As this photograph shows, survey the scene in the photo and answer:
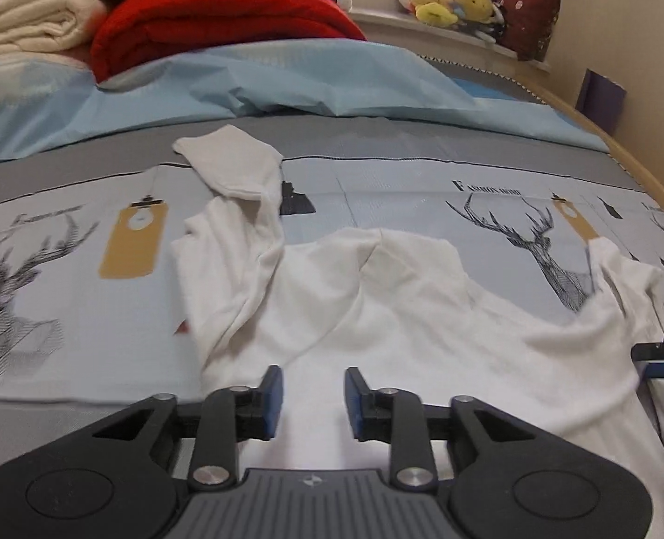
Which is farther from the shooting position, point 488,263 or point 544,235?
point 544,235

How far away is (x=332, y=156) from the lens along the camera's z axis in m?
0.47

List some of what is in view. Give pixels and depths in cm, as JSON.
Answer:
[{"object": "deer-print bedsheet", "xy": [67, 282], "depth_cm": 26.7}, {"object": "red blanket", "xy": [212, 20], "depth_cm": 48.3}, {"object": "light blue sheet", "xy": [277, 86], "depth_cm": 53.5}, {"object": "small white long-sleeved shirt", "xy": [394, 323], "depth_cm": 27.3}]

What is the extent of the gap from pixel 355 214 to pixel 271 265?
0.13 m

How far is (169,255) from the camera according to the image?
30.6cm

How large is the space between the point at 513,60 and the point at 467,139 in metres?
0.94

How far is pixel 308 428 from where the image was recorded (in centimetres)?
20.8

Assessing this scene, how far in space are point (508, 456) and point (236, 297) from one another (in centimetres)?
23.1

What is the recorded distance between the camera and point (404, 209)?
0.40m

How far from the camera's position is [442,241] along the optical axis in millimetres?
334

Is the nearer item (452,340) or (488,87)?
(452,340)

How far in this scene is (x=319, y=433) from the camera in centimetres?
20.5

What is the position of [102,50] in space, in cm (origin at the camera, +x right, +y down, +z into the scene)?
(-42.4, -43.0, 45.2)

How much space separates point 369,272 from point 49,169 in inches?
20.86

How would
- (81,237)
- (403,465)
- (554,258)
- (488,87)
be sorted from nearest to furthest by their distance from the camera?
(403,465) < (81,237) < (554,258) < (488,87)

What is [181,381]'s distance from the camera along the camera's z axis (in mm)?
223

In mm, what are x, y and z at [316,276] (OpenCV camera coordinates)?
(-13, 6, 291)

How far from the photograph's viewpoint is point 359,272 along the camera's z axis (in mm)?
296
